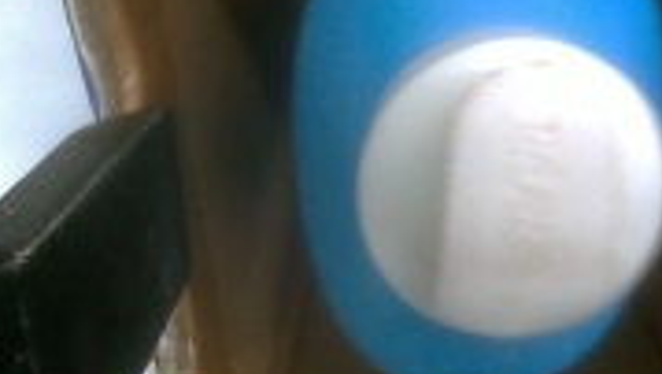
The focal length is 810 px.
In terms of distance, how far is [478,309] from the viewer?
0.086 meters

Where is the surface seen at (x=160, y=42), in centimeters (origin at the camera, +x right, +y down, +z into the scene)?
(-2.5, -2.2, 12.1)

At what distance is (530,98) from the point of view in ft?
0.252

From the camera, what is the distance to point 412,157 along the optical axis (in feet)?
0.269

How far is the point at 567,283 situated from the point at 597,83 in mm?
22

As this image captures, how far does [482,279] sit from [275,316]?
0.098m

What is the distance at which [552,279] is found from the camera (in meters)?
0.083

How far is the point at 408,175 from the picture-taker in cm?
8.3

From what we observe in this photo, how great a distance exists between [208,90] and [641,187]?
0.290ft

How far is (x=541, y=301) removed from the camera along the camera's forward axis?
85 mm

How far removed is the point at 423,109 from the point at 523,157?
11 mm

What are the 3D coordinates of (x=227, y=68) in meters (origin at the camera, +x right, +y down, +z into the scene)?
(-0.021, -0.025, 0.167)

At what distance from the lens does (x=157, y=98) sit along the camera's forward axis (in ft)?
0.339

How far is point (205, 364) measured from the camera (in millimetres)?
120

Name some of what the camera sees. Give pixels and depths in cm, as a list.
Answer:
- white cap (515, 190): 8.0 cm
